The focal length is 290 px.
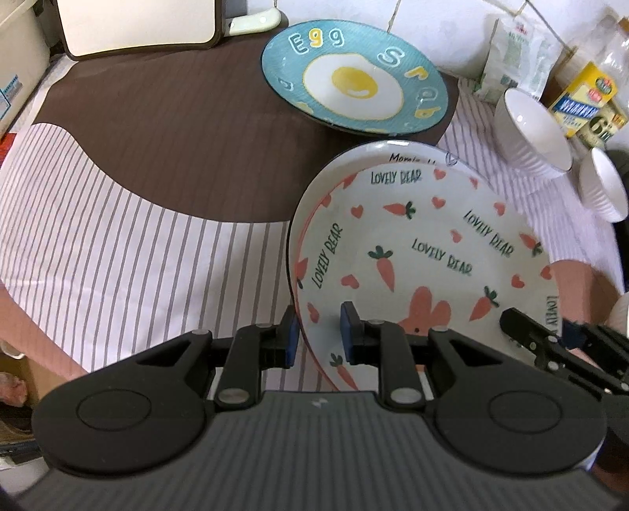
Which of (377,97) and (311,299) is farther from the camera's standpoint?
(377,97)

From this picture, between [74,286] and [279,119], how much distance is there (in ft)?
0.802

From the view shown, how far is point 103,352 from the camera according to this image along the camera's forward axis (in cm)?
17.1

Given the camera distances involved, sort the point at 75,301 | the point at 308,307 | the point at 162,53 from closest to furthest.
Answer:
the point at 308,307 < the point at 75,301 < the point at 162,53

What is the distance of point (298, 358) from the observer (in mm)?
192

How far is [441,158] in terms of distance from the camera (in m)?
0.216

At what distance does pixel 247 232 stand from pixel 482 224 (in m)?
0.189

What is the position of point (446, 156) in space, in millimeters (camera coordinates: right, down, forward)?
(106, -70, 216)

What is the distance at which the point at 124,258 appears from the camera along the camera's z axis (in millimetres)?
199

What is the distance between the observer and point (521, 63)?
258 mm

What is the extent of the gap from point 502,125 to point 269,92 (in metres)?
0.257

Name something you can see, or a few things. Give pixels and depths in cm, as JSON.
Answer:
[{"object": "blue egg plate", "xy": [354, 75], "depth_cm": 29.2}]

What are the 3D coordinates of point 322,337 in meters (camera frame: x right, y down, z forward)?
(0.003, 0.050, 0.150)

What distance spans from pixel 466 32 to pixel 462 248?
0.309 m

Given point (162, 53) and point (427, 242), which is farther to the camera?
point (162, 53)

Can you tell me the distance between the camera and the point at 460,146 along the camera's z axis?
287 mm

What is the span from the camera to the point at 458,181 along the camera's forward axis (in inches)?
8.45

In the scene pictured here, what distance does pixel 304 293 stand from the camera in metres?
0.159
